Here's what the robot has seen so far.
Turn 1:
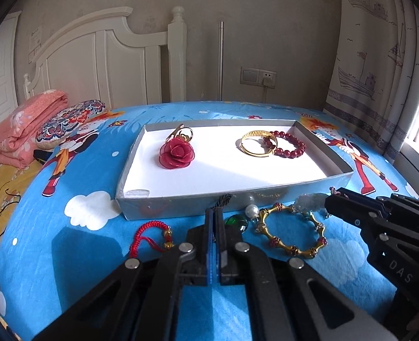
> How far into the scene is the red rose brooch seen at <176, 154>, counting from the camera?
21.8 centimeters
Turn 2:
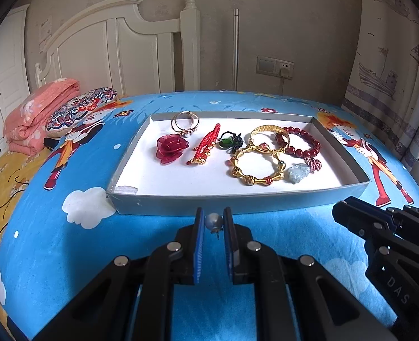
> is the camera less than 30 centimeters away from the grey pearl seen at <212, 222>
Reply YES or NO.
YES
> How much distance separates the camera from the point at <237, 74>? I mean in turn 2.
64.6 centimeters
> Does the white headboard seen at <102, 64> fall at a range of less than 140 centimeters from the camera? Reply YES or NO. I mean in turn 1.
YES
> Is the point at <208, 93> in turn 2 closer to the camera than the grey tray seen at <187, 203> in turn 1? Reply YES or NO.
NO
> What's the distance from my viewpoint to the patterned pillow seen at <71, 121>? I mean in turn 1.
47.6 centimeters
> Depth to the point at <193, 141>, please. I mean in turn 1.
27.9 centimeters
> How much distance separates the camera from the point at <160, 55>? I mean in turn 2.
66.2 centimeters
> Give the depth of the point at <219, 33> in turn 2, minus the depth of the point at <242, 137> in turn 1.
32.0 centimeters
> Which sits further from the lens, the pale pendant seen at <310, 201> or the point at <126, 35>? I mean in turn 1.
The point at <126, 35>
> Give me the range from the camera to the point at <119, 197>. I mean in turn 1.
13.9 centimeters
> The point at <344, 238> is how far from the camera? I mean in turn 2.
12.7 centimeters
